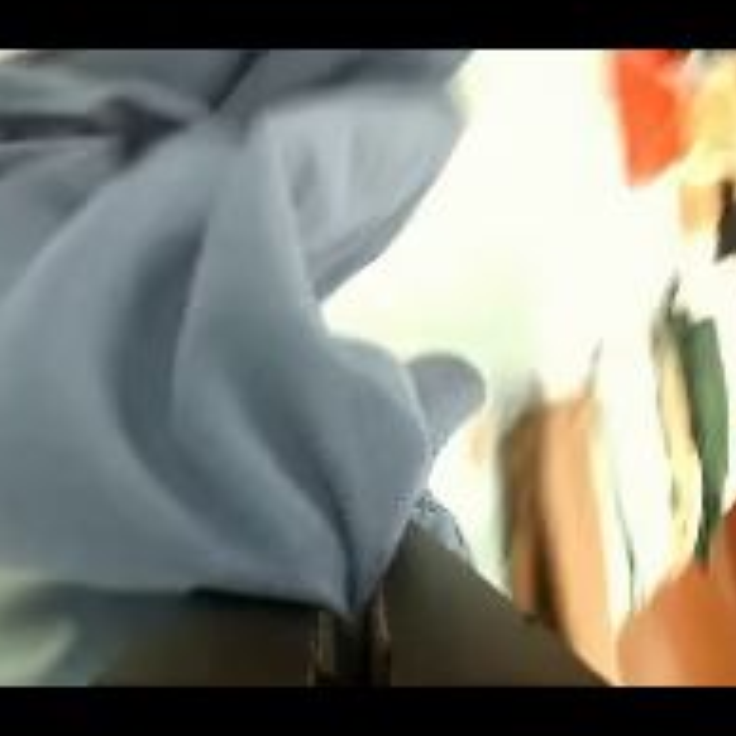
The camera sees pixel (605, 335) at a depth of 42.3 in.
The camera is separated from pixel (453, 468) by 28.5 in.
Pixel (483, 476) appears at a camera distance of 30.4 in.
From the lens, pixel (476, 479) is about 29.8 in away.
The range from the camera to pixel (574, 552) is 32.0 in.
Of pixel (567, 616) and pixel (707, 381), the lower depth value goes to pixel (567, 616).
